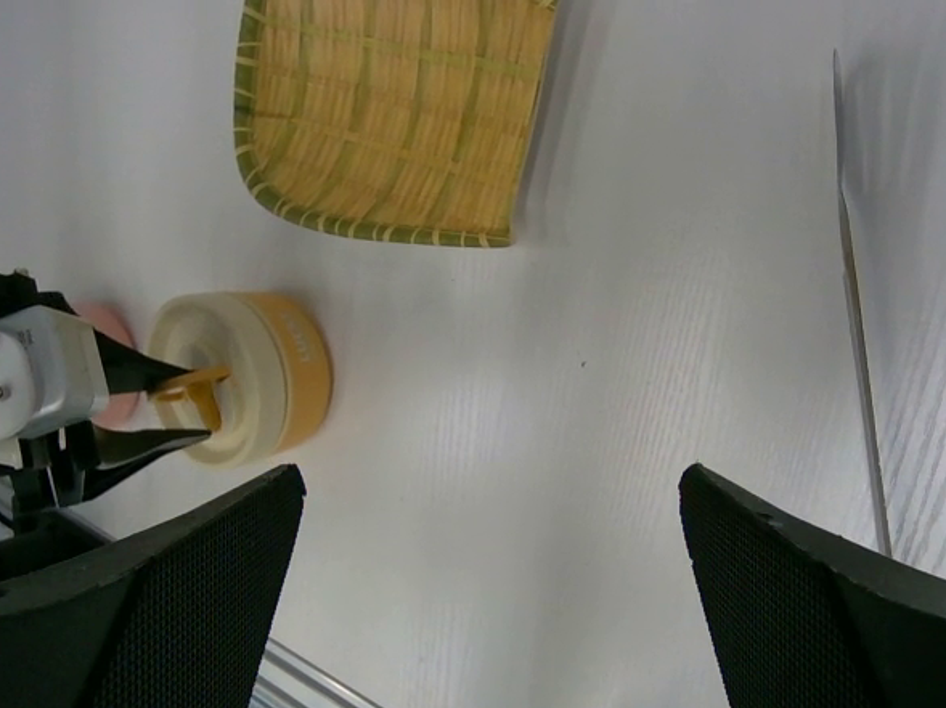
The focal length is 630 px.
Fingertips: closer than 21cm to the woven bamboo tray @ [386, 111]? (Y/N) N
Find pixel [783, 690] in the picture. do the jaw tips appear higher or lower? higher
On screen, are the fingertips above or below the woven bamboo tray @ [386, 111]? below
